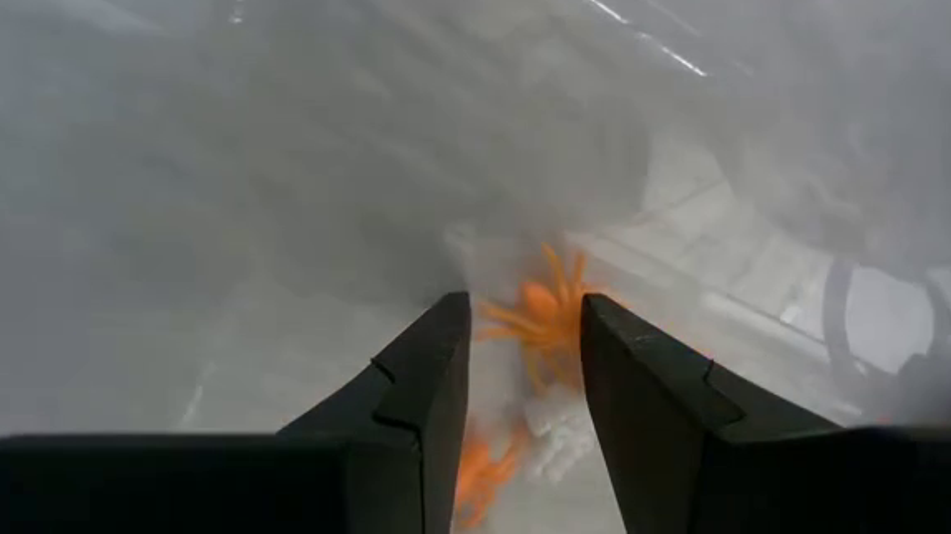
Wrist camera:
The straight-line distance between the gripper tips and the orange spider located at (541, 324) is 3 millimeters.
